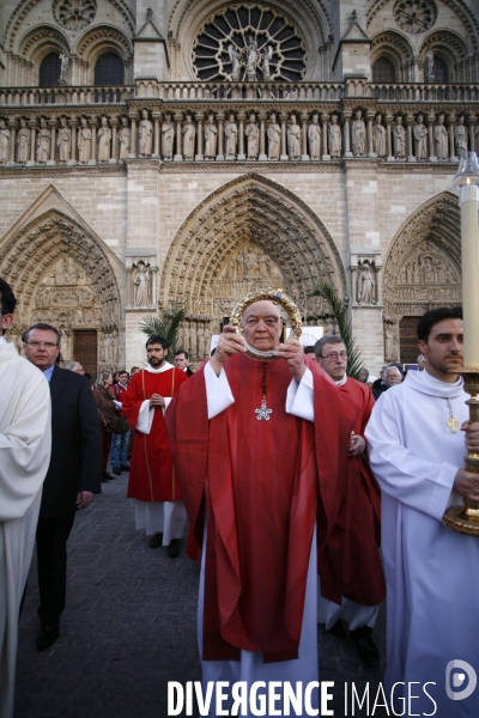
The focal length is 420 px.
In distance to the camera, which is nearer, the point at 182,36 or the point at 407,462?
the point at 407,462

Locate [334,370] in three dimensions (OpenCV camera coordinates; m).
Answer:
(0.72, 0.09, 3.17)

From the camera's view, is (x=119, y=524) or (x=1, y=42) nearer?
(x=119, y=524)

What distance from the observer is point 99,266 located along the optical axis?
553 inches

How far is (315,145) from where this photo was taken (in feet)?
44.5

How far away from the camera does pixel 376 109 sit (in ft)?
44.6

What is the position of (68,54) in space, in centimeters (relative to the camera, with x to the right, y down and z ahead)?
(-635, -1134, 1554)

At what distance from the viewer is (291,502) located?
2004 mm

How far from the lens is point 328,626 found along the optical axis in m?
2.90

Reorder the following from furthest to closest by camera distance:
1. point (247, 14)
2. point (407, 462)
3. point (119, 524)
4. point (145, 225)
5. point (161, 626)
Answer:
point (247, 14) > point (145, 225) > point (119, 524) > point (161, 626) > point (407, 462)

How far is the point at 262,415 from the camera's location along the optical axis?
2068 mm

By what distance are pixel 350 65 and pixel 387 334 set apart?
8.86m

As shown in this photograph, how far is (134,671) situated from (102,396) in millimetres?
5133

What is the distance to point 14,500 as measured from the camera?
193cm

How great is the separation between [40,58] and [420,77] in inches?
568

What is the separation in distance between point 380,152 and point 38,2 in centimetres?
1382

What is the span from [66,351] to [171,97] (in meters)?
9.15

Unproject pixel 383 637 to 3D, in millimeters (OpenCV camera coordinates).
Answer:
(1002, 1933, 2900)

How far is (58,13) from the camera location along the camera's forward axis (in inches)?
615

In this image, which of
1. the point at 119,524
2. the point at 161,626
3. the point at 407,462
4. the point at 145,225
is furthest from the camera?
the point at 145,225

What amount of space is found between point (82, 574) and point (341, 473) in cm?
293

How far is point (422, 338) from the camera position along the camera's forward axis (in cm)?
211
